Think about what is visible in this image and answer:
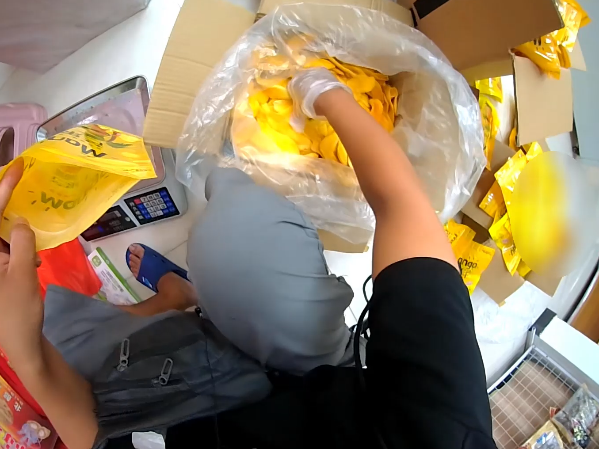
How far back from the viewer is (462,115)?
0.297 m

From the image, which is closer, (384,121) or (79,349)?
(79,349)

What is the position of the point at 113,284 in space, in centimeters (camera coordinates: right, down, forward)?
(-49.5, 15.9, 59.5)

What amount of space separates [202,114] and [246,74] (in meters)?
0.092

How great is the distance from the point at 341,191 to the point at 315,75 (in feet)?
0.724

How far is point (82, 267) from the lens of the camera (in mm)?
514

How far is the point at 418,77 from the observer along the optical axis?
18.46 inches

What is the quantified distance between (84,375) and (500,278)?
3.577ft

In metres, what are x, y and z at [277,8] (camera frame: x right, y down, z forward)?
(-0.031, -0.344, 0.334)

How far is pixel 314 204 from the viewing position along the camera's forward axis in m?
0.486

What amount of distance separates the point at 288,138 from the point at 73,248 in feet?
1.882

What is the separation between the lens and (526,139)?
1.080ft

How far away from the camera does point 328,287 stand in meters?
0.301

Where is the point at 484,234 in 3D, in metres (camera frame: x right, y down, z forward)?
(0.546, 0.026, 0.674)

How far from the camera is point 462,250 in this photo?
2.410 ft

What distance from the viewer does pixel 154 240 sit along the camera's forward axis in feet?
1.991

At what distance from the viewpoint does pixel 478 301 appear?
0.804m

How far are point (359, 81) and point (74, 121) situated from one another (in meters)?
0.659

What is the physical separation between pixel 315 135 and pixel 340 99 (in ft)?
0.484
